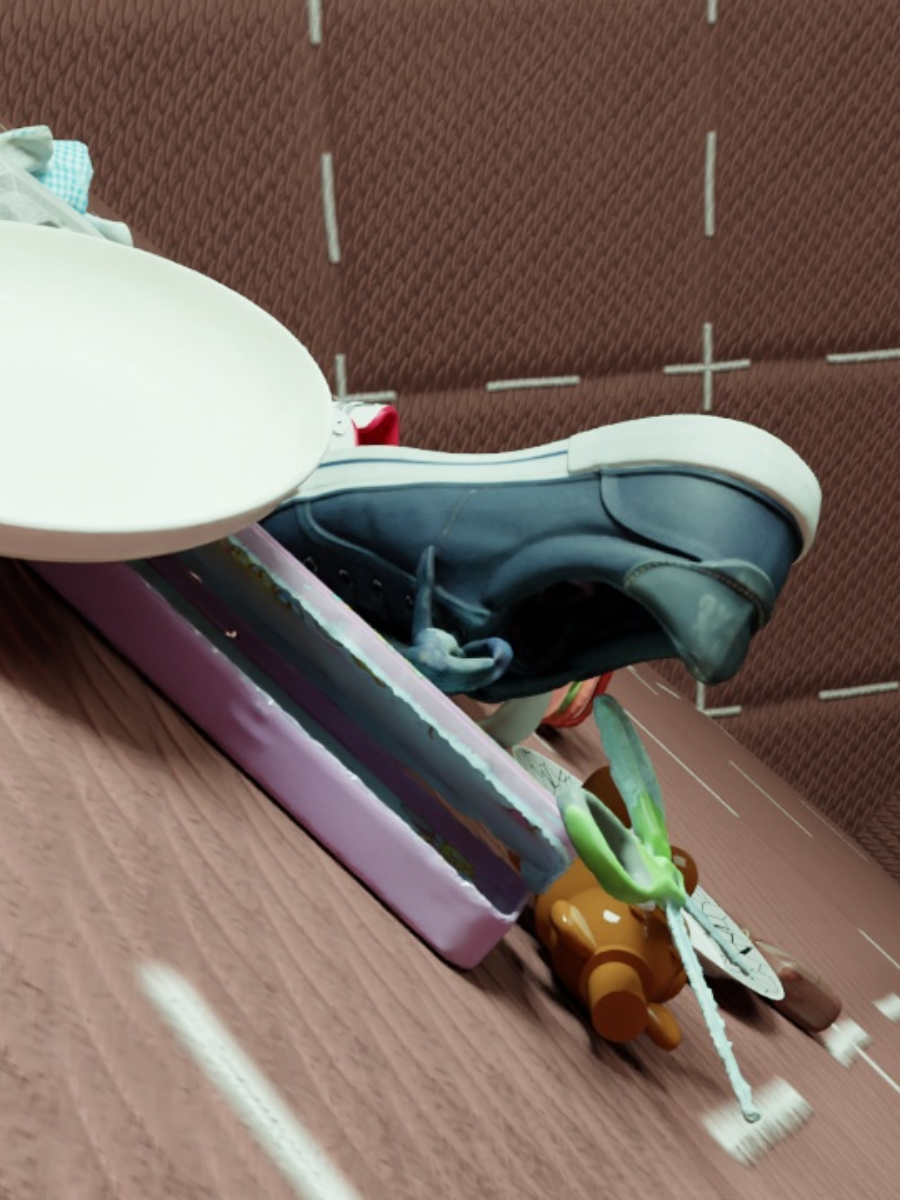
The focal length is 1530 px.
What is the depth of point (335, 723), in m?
0.493
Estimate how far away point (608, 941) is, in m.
0.539
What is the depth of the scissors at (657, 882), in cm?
52.9
